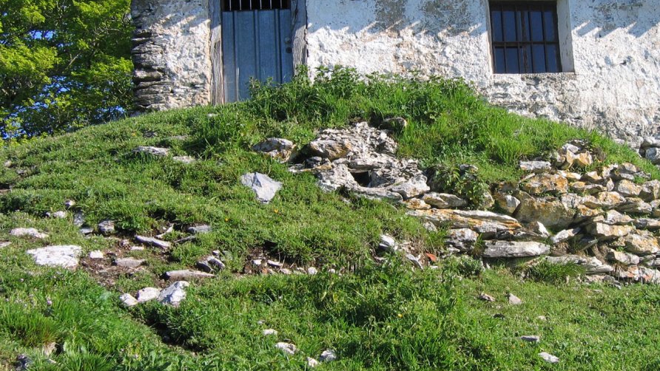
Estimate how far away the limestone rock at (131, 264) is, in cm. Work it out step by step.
Opposite edges: (114, 260), (144, 263)
Real span ≈ 22.8 cm
Apparent span = sqrt((144 - 114)^2 + (263 - 260)^2) = 30 px
Focal length ≈ 870 px
Depth = focal length * real span / apparent span = 870 * 22.8 / 30 = 661.2 cm
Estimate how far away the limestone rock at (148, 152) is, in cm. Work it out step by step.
Opposite edges: (133, 149), (169, 154)
Real span ≈ 36.4 cm
Apparent span = sqrt((169 - 133)^2 + (154 - 149)^2) = 36 px
Depth = focal length * real span / apparent span = 870 * 36.4 / 36 = 879.7 cm
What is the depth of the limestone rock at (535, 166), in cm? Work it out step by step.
Opposite edges: (518, 166), (551, 166)
Real span ≈ 34.3 cm
Apparent span = 551 - 518 = 33 px
Depth = focal length * real span / apparent span = 870 * 34.3 / 33 = 904.3 cm
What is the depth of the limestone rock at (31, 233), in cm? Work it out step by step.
Opposite edges: (9, 231), (47, 234)
Real span ≈ 29.2 cm
Apparent span = sqrt((47 - 9)^2 + (234 - 231)^2) = 38 px
Depth = focal length * real span / apparent span = 870 * 29.2 / 38 = 668.5 cm
